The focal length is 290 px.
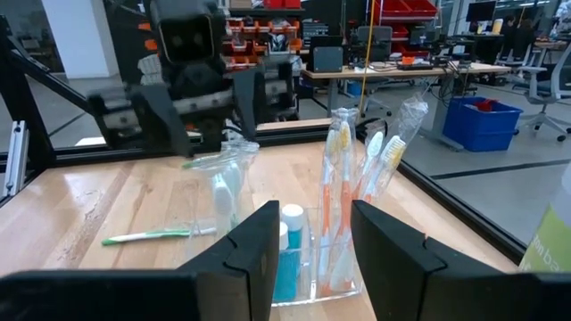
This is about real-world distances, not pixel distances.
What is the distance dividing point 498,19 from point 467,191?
12.297ft

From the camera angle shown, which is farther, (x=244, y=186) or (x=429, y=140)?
(x=429, y=140)

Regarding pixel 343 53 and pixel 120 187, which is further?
pixel 343 53

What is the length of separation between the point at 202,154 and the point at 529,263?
61.5cm

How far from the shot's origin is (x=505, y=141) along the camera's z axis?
9.162 ft

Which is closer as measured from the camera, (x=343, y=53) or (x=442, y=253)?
(x=442, y=253)

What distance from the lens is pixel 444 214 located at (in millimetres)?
455

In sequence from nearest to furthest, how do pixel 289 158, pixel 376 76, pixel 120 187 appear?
pixel 120 187, pixel 289 158, pixel 376 76

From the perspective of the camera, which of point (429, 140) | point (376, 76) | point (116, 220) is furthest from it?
point (429, 140)

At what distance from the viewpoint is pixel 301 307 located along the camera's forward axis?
305 millimetres

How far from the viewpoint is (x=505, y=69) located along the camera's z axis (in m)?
2.634

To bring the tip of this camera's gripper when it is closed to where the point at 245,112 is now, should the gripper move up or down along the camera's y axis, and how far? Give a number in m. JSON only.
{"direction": "up", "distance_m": 0.059}

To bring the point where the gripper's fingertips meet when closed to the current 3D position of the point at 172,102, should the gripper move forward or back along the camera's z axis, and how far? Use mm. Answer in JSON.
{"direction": "forward", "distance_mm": 150}

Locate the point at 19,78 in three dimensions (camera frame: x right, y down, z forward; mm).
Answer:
(-503, -155, 536)

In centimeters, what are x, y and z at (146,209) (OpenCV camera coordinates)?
(-23.1, 7.9, 47.0)

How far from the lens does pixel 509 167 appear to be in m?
2.475

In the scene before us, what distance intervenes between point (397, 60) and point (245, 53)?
161.4 centimetres

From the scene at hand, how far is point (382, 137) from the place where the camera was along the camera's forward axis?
32.9 centimetres

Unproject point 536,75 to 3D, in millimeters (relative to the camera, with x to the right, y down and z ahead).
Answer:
(2703, -940, 3111)

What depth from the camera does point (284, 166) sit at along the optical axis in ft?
2.010

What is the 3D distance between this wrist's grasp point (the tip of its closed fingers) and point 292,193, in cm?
40.6

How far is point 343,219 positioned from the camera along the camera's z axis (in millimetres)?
322

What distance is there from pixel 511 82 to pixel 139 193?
13.130 feet

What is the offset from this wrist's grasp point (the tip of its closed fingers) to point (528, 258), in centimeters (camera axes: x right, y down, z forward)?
(13.0, 3.8, 5.8)

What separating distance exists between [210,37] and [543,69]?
3.897 m

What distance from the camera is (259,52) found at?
226.3cm

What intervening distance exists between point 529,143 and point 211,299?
3869 mm
